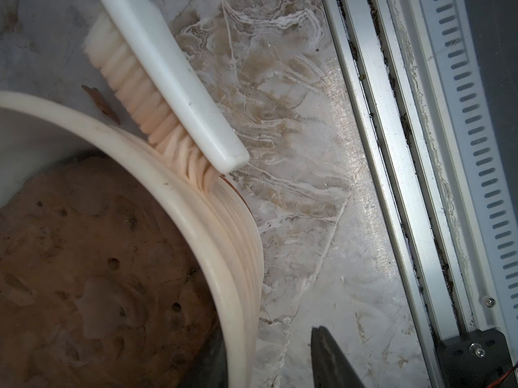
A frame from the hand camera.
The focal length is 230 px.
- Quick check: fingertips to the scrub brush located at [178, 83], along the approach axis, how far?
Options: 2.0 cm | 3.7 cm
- 3.7 cm
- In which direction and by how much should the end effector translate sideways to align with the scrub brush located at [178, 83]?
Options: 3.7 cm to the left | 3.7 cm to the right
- 3.7 cm to the left
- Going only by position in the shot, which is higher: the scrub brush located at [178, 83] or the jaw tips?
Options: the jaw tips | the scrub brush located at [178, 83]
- the scrub brush located at [178, 83]
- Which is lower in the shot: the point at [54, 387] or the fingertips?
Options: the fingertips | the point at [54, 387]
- the point at [54, 387]
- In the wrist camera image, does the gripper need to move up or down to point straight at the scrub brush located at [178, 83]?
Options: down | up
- up
